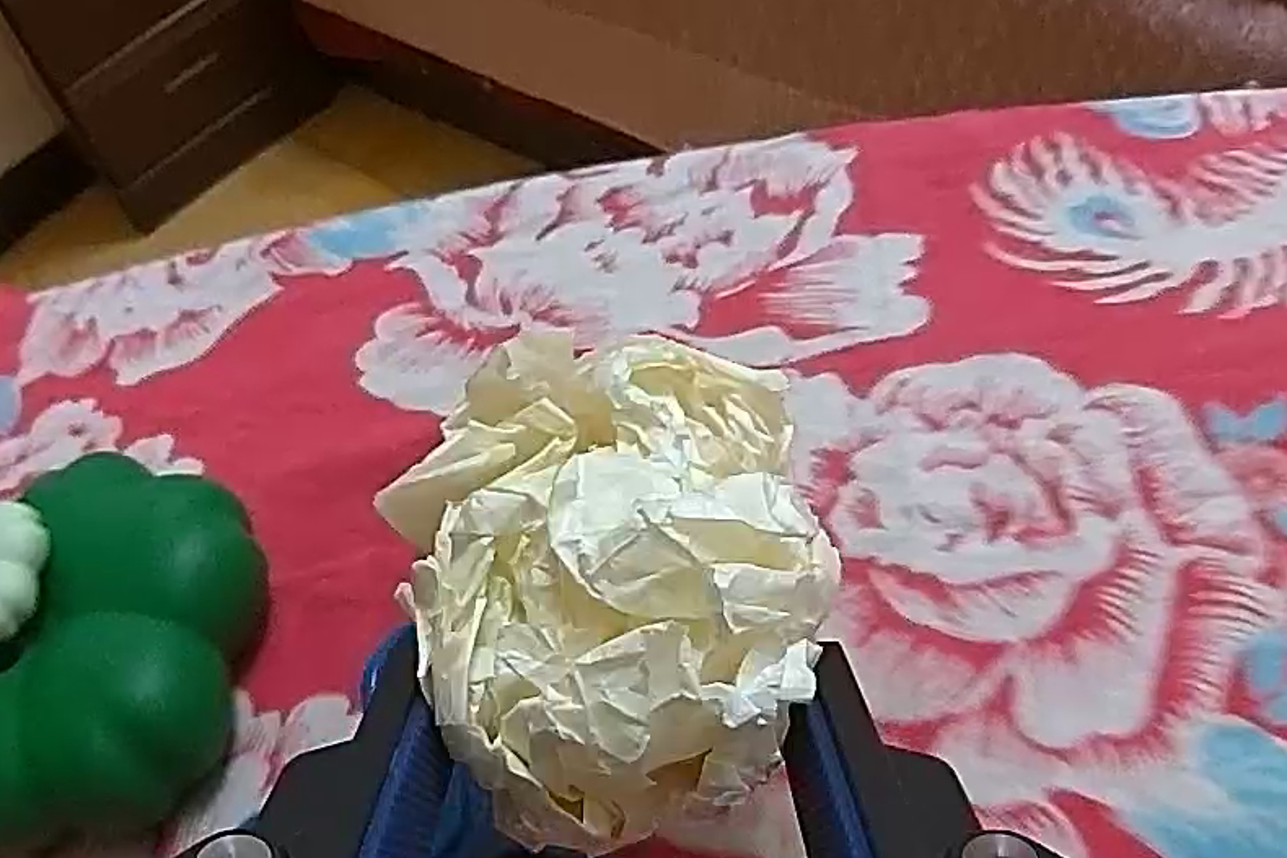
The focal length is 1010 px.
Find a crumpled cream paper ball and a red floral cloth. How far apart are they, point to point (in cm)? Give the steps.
Crumpled cream paper ball: pixel (628, 596), depth: about 10.4 cm
Red floral cloth: pixel (1219, 759), depth: about 13.2 cm
Gap in the image plane: about 10.0 cm
Depth gap = 13.2 - 10.4 = 2.8 cm
Straight-line distance = sqrt(gap in the image plane^2 + depth gap^2) = sqrt(10.0^2 + 2.8^2) = 10.4 cm
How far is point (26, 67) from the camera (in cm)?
136.0
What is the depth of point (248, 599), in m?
0.188
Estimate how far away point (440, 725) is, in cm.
10.7
